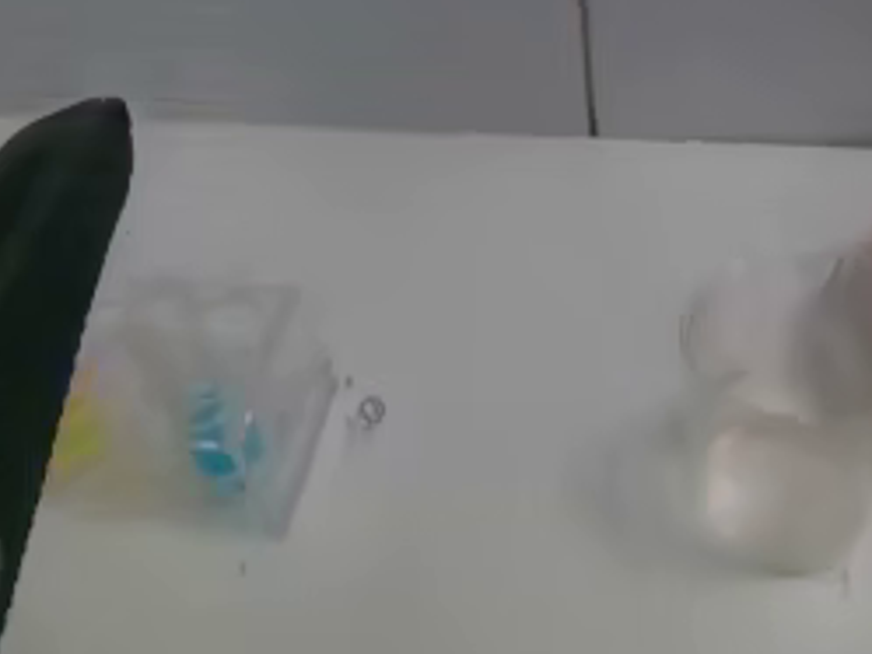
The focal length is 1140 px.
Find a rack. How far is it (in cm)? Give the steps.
Pixel: (204, 400)
Opposite edges: (179, 523), (218, 281)
Size in the image = √((218 - 179)² + (523 - 281)²) = 245 px
Physical size ≈ 10.9 cm
Depth = focal length × physical size / size in the image = 1140 × 10.9 / 245 = 50.7 cm
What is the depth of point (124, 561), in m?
0.492
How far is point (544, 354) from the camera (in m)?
0.534
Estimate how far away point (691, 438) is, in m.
0.470
